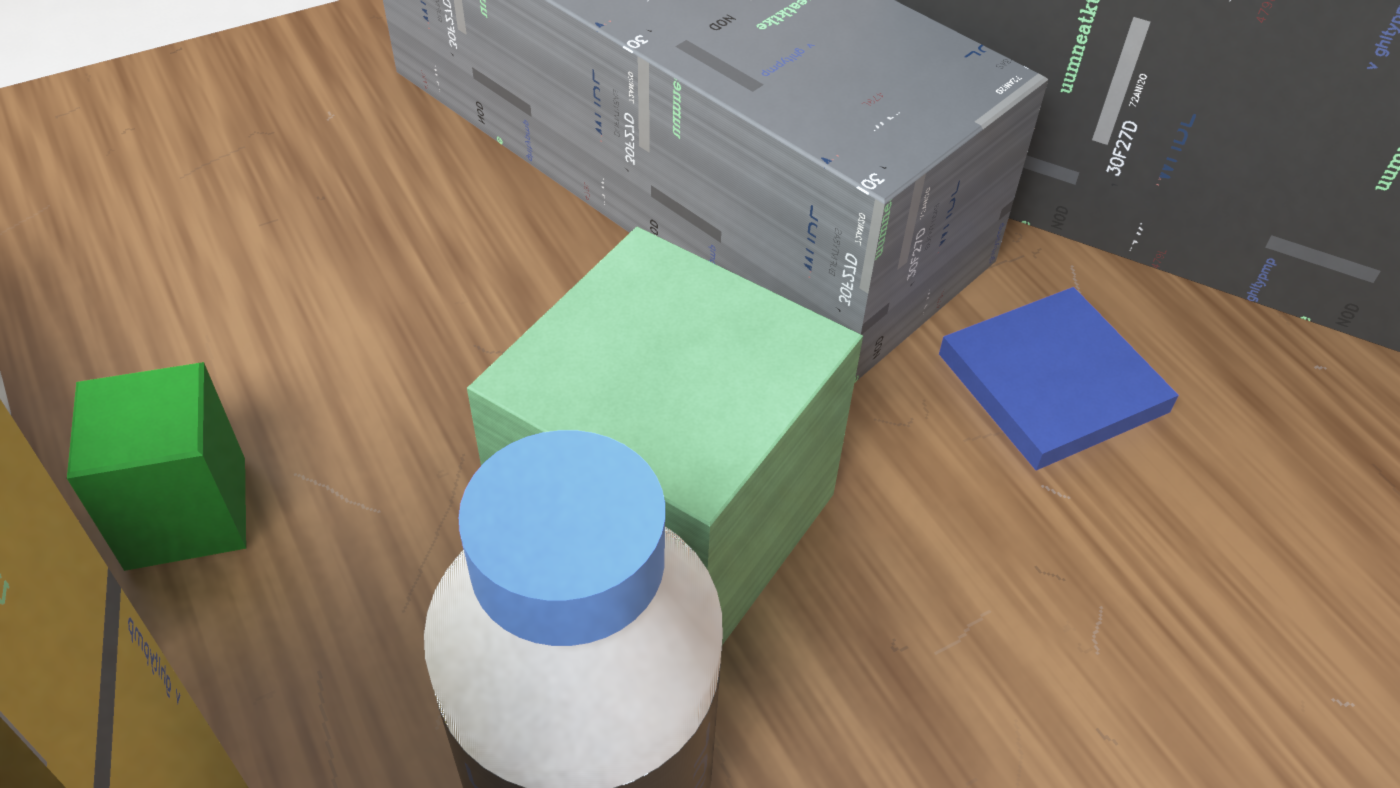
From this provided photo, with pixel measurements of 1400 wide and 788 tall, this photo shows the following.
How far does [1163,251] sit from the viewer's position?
366 mm

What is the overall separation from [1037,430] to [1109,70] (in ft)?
0.33

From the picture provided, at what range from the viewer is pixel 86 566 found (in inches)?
6.27

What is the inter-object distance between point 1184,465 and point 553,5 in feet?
0.69

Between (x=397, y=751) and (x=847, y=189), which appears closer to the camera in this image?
(x=397, y=751)

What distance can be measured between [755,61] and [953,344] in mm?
94

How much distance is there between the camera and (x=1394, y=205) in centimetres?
32.3

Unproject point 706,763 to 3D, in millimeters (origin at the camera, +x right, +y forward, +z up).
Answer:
(1, 227, -68)

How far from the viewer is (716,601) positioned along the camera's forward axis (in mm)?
208

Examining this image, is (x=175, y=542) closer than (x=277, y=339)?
Yes

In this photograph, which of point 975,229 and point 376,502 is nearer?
point 376,502

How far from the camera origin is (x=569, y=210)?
1.255 feet

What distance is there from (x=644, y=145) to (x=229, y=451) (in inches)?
5.37

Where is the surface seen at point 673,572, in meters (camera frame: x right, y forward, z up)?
(-0.004, 0.195, -0.028)

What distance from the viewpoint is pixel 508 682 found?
186 mm

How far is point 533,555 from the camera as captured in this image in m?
0.17

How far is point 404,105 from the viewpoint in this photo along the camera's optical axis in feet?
1.36
